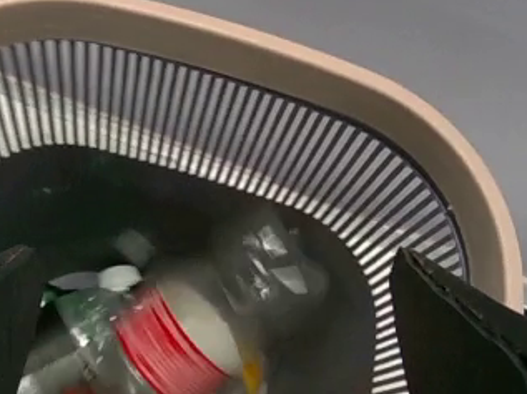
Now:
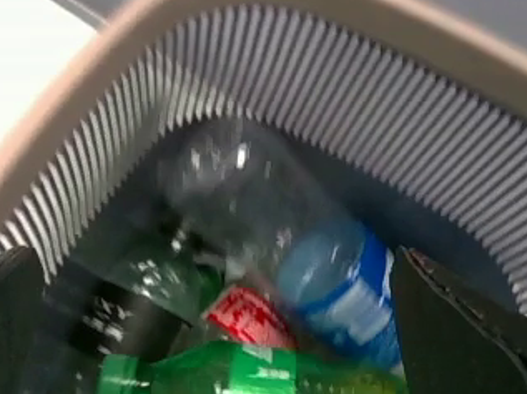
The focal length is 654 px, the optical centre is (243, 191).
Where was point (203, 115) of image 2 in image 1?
[6, 152]
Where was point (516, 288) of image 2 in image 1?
[357, 258]
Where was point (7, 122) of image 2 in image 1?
out of view
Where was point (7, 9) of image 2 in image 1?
out of view
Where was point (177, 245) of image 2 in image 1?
hidden
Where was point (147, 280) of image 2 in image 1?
out of view
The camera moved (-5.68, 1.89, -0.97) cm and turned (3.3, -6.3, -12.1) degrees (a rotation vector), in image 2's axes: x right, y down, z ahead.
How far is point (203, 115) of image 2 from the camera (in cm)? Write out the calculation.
Match in image 1: (6, 152)
Lens distortion: small
With the camera's turn undone = (6, 152) rotated by (-3.3, 6.3, 12.1) degrees = (94, 150)
Shift in x = 94 − 203 = -109 px
Pixels from centre = 94 − 243 = -149 px
Depth = (focal length × move right − pixels from centre × move ahead) ÷ shift = (654 × (-5.68) − (-149) × (-0.97)) ÷ (-109) = (-3714.72 − 144.53) ÷ (-109) = -3859.25 ÷ (-109) = 35.4 cm
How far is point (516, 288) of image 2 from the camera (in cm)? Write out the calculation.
Match in image 1: (357, 258)
Lens distortion: small
With the camera's turn undone = (357, 258) rotated by (-3.3, 6.3, 12.1) degrees = (412, 329)
Shift in x = 412 − 516 = -104 px
Pixels from centre = 412 − 243 = 169 px
Depth = (focal length × move right − pixels from centre × move ahead) ÷ shift = (654 × (-5.68) − 169 × (-0.97)) ÷ (-104) = (-3714.72 − (-163.93)) ÷ (-104) = -3550.79 ÷ (-104) = 34.1 cm
